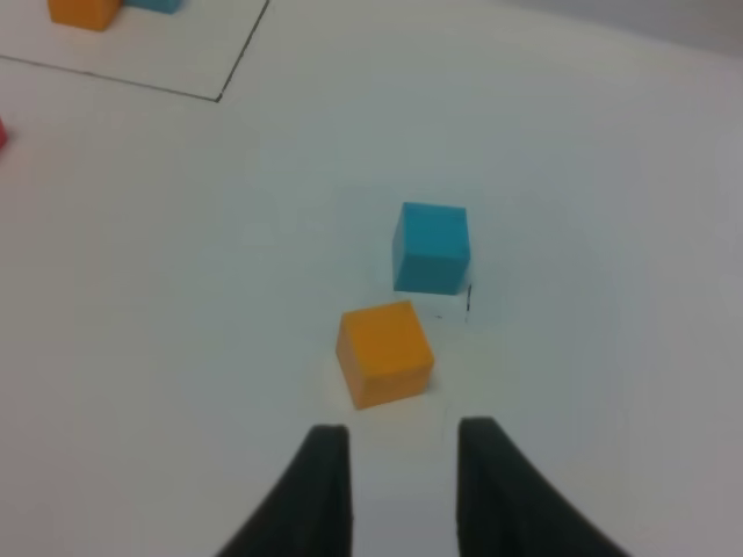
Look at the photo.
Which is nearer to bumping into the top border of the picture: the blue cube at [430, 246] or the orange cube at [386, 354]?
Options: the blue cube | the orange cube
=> the blue cube
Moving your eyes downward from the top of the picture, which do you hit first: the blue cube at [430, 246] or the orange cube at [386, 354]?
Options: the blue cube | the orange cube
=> the blue cube
